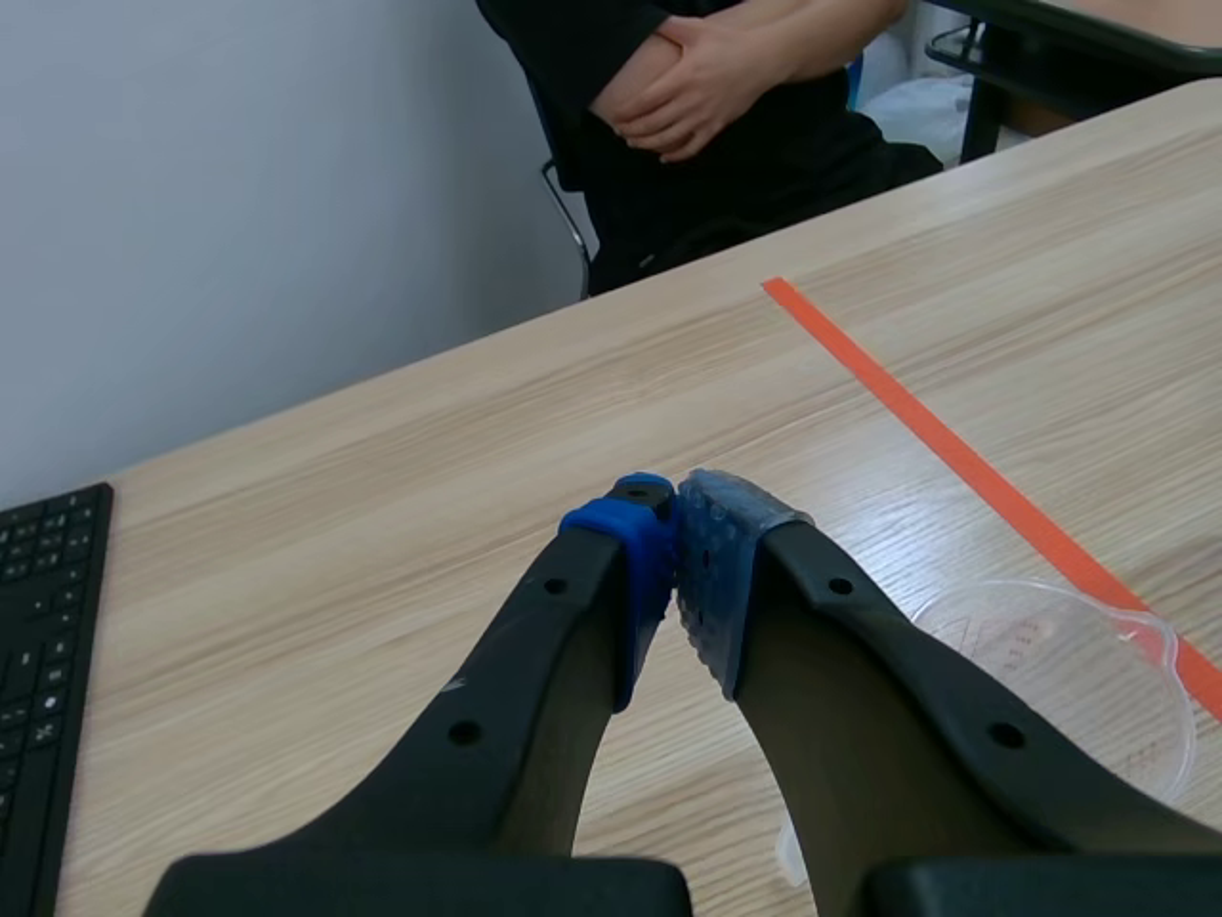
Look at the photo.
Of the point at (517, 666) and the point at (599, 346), the point at (517, 666) is higher.
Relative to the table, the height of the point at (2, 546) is 2 cm.
